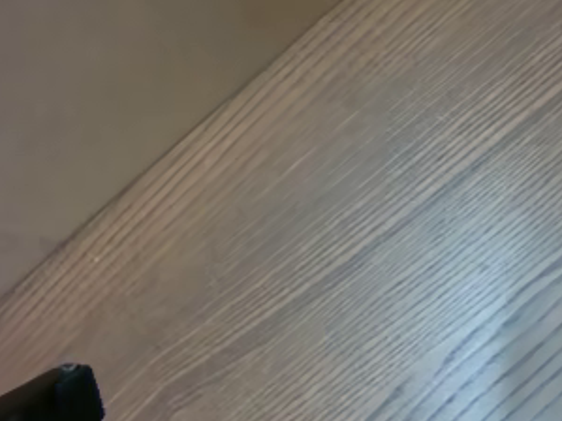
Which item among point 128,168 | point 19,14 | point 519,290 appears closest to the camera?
point 19,14

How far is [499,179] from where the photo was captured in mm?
391

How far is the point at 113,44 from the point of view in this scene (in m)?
0.39

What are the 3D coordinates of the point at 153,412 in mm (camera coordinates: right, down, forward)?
(-91, 148, 477)

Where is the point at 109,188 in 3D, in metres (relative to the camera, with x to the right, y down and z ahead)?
(-0.133, -0.018, 0.512)

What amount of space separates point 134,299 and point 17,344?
0.383 feet

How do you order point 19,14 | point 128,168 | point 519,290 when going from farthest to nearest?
point 128,168 → point 519,290 → point 19,14

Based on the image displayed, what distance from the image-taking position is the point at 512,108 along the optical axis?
1.294 feet

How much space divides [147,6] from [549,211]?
0.28 m

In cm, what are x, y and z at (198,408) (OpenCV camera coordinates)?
(-5.7, 14.2, 46.1)

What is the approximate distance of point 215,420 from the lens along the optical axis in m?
0.45

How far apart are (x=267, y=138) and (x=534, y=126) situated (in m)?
0.20

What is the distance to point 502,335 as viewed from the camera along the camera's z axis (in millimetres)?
374

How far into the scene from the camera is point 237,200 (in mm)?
477

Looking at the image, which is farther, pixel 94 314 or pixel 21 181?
pixel 94 314

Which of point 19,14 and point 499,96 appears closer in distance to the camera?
point 19,14

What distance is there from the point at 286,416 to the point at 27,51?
0.921 feet

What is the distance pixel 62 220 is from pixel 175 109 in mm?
131

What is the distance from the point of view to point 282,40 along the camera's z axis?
468mm

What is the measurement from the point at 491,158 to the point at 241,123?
198 millimetres

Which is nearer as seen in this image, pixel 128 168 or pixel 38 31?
pixel 38 31

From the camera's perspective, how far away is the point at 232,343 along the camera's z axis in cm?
45.8

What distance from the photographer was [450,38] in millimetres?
422
